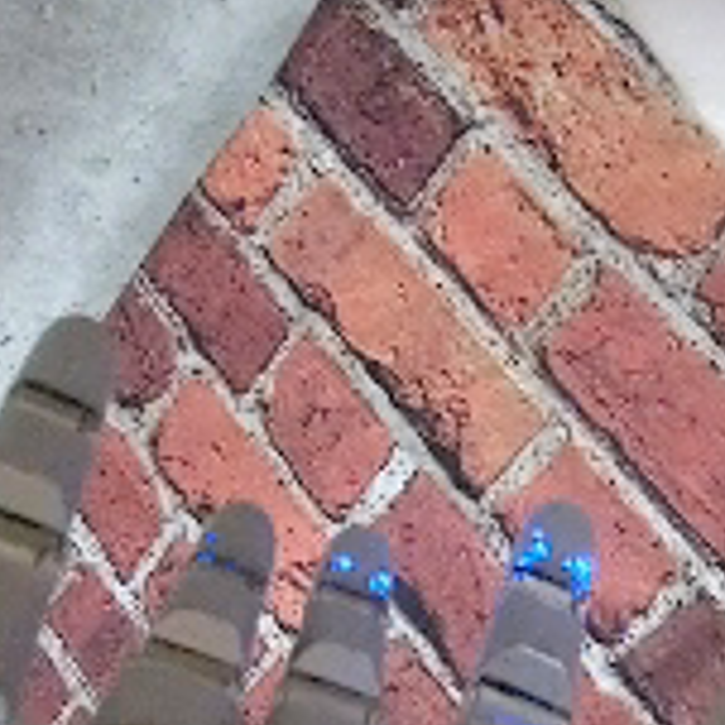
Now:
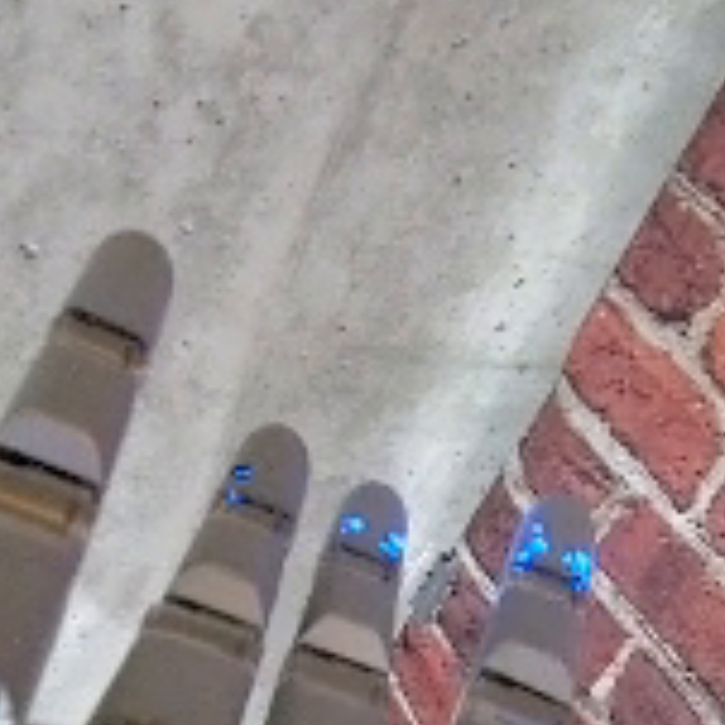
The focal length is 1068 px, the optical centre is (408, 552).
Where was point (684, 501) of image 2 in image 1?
[125, 574]
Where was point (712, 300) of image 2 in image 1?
[162, 393]
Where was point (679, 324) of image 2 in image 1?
[134, 410]
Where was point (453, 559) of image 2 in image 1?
out of view
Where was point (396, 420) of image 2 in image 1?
out of view
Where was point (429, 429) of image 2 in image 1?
out of view
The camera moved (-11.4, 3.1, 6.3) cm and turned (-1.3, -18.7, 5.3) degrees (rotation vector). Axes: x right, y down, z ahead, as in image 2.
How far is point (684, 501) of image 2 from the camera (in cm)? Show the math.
In image 1: (125, 574)
Lens distortion: small
Without the rotation = (125, 574) rotated by (1.3, 18.7, -5.3) degrees = (482, 559)
Parallax in x = 482 - 684 = -202 px
Pixels from centre = 482 - 408 = 74 px
Depth = (focal length × move right - pixels from centre × move ahead) / parallax = (1068 × (-11.4) - 74 × 6.3) / (-202) = (-12175.2 - 466.2) / (-202) = -12641.4 / (-202) = 62.6 cm
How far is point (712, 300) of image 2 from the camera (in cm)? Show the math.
In image 1: (162, 393)
Lens distortion: small, but non-square pixels can throw off triangulation
Estimated depth ≈ 60.4 cm
